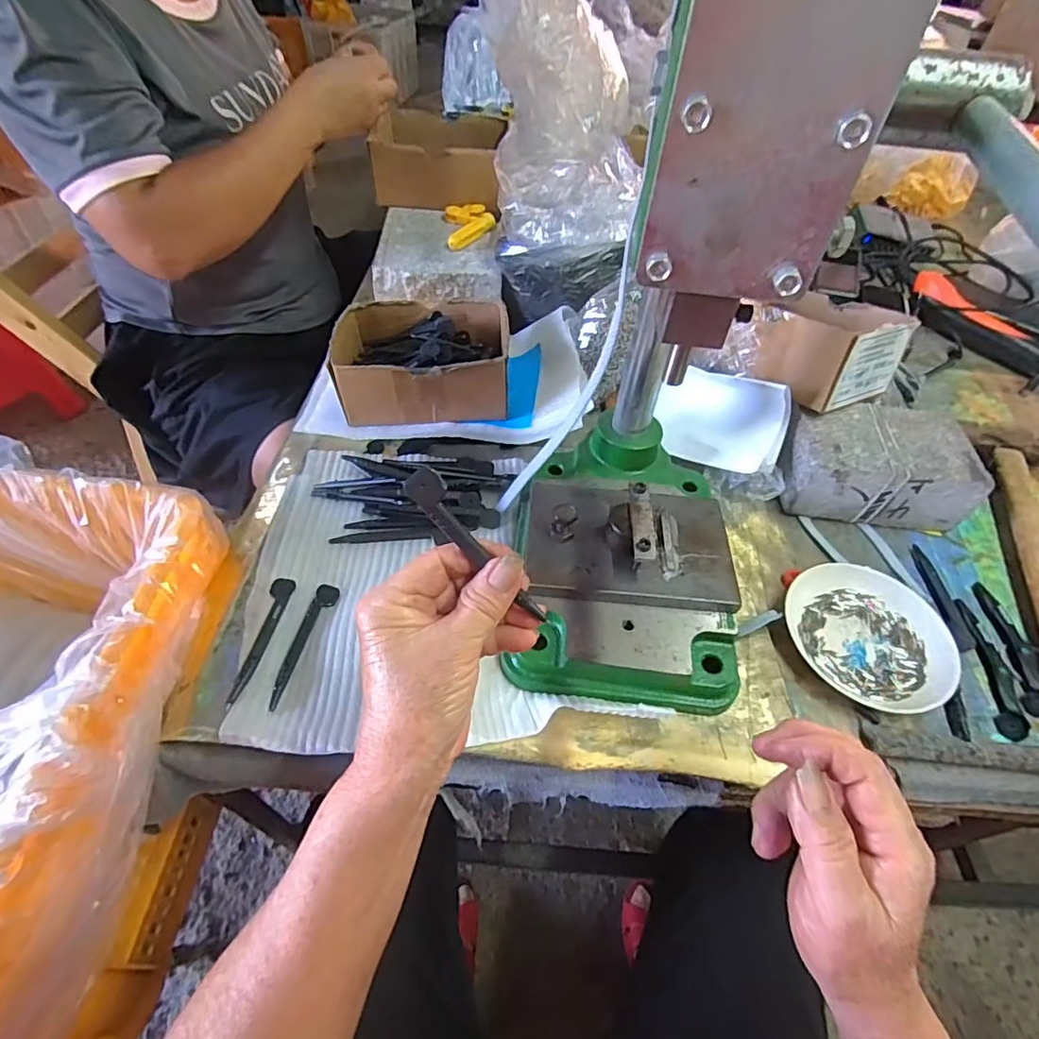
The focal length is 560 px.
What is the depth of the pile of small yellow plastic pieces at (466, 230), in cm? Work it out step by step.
Opposite edges: (444, 219), (496, 219)
Actual size ~ 6.2 cm
Size in the image = 496 - 444 = 52 px
Distance = focal length * actual size / size in the image = 560 * 6.2 / 52 = 66.8 cm
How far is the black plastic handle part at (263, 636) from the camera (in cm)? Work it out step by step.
Opposite edges: (288, 579), (227, 708)
Actual size ~ 10.2 cm
Size in the image = sqrt((288 - 227)**2 + (708 - 579)**2) = 143 px
Distance = focal length * actual size / size in the image = 560 * 10.2 / 143 = 39.9 cm
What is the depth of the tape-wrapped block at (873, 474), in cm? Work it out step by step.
Opposite edges: (781, 457), (994, 482)
Actual size ~ 19.9 cm
Size in the image = sqrt((994 - 781)**2 + (482 - 457)**2) = 214 px
Distance = focal length * actual size / size in the image = 560 * 19.9 / 214 = 52.1 cm
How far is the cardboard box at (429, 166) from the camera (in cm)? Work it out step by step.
Opposite edges: (368, 137), (502, 137)
Actual size ~ 17.0 cm
Size in the image = 502 - 368 = 134 px
Distance = focal length * actual size / size in the image = 560 * 17.0 / 134 = 71.0 cm
